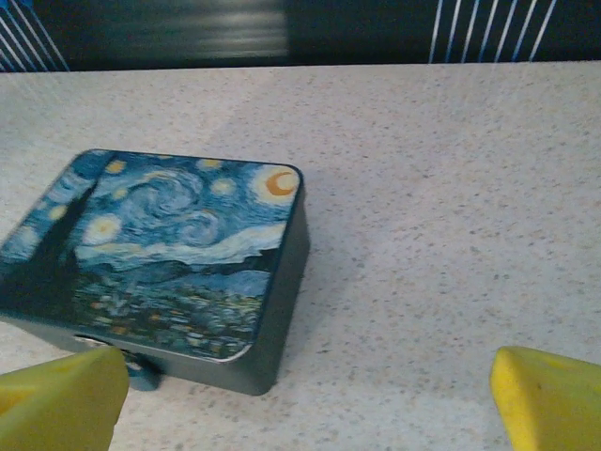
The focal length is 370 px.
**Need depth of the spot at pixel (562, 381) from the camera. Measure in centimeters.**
Maybe 7.1cm.

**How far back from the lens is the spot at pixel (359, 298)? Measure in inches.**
The spot at pixel (359, 298) sits about 10.2in away.

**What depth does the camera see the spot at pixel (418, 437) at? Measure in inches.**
8.0in or so.

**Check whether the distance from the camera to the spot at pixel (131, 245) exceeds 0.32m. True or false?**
False

